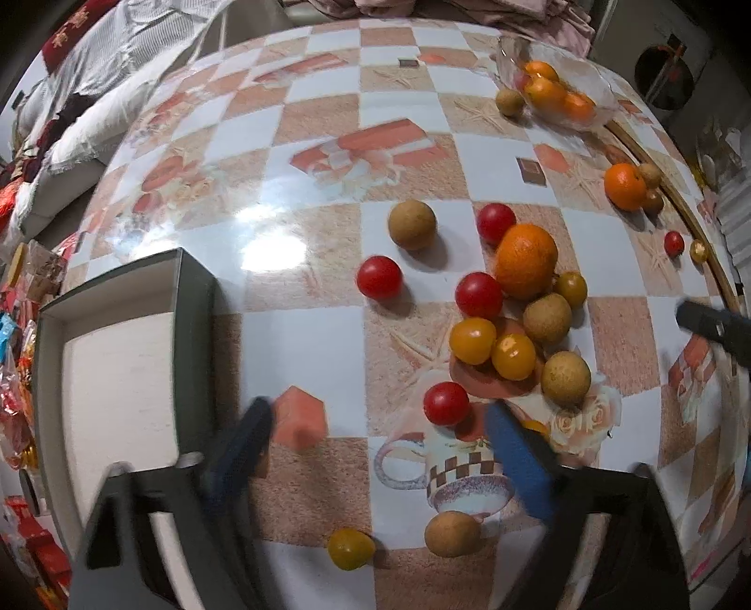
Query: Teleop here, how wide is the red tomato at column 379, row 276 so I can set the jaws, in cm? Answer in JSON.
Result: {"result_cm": 2.1}
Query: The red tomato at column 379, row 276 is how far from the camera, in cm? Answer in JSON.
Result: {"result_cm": 13.0}
